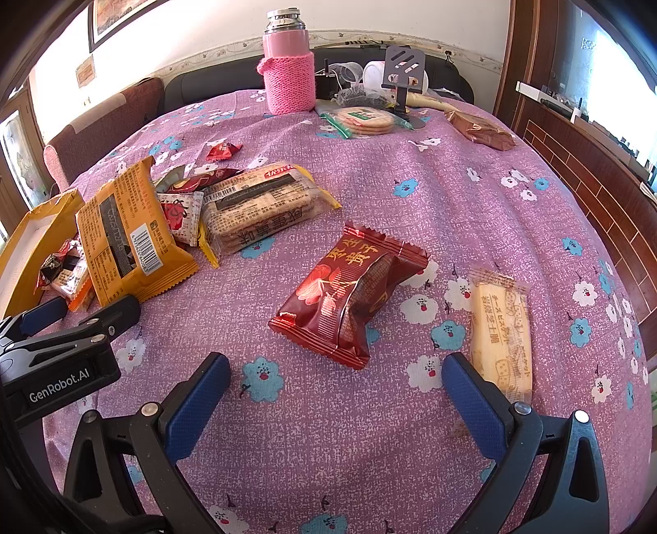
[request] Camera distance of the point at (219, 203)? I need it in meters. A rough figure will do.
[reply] I'd say 0.16 meters.
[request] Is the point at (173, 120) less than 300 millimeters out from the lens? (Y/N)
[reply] N
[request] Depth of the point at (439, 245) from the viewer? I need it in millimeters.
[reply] Estimated at 153 millimeters.
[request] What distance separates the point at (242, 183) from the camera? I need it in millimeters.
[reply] 174 millimeters, roughly.
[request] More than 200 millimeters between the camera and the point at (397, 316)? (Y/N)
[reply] N
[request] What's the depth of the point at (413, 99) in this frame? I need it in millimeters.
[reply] It's about 357 millimeters away.
